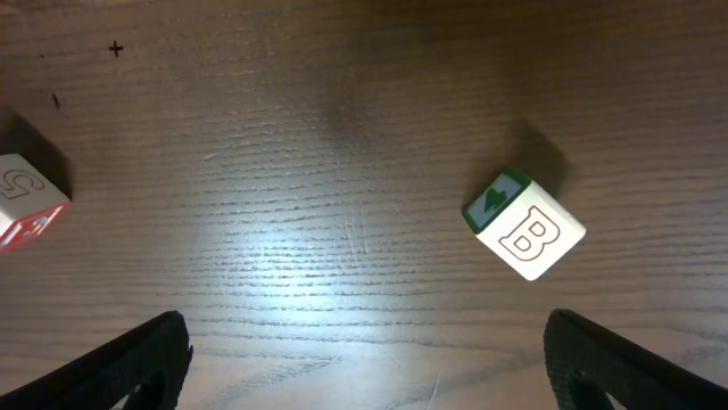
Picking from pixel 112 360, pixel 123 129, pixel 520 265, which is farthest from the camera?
pixel 123 129

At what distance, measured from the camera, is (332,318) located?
0.188m

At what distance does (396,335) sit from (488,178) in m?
0.091

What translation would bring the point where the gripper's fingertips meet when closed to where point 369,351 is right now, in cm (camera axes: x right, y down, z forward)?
(0.5, 4.3, 9.9)

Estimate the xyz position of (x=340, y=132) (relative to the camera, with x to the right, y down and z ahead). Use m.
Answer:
(-0.009, -0.031, 0.161)

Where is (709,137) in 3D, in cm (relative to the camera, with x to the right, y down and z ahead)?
(14.8, -2.8, 15.5)

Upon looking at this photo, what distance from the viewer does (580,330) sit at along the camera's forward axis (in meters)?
0.079

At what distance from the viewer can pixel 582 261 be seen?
17.4 cm

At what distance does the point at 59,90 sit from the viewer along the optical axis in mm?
161

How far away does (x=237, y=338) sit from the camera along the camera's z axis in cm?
19.4

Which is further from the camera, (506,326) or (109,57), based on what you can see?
(506,326)

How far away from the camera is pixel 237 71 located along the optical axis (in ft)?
0.509

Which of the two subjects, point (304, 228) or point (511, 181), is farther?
point (304, 228)

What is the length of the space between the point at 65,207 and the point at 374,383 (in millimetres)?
179

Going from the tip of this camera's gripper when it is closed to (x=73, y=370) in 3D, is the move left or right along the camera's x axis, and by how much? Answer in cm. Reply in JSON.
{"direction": "left", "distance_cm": 5.2}

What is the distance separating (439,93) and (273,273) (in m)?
0.114

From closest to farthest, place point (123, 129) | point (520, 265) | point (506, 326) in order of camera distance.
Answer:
point (520, 265)
point (123, 129)
point (506, 326)

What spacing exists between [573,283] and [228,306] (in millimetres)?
172

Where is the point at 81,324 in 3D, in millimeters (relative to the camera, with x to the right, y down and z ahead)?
(-150, 65, 196)

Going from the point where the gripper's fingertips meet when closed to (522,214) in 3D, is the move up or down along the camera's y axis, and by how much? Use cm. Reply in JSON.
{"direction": "up", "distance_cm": 3.1}

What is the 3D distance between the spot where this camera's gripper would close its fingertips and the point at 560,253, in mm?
90

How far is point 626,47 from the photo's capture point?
146mm

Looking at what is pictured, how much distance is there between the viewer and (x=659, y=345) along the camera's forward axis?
0.608 ft

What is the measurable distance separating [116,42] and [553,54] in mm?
181

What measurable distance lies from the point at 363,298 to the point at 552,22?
0.479 feet

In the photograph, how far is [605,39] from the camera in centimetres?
14.6

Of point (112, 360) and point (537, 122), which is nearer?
point (112, 360)
